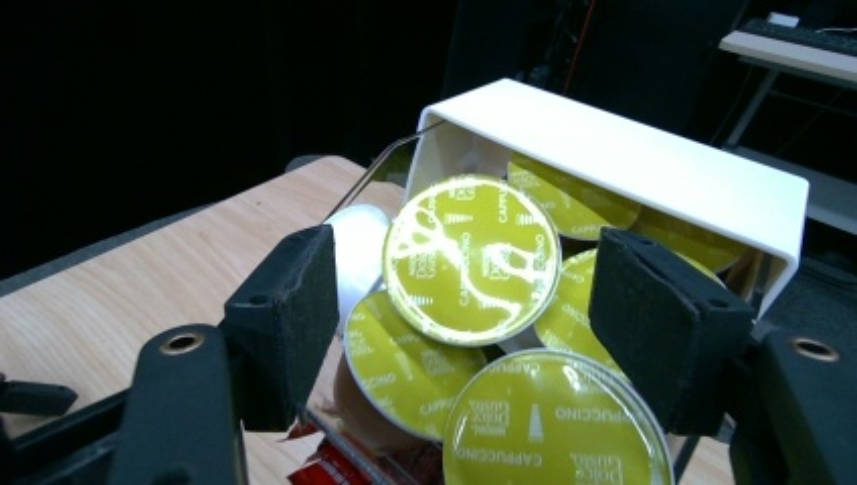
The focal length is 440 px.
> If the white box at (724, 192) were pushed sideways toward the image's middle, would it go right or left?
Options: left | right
left
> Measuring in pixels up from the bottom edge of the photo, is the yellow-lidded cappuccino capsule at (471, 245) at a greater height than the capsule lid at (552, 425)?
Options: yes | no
yes
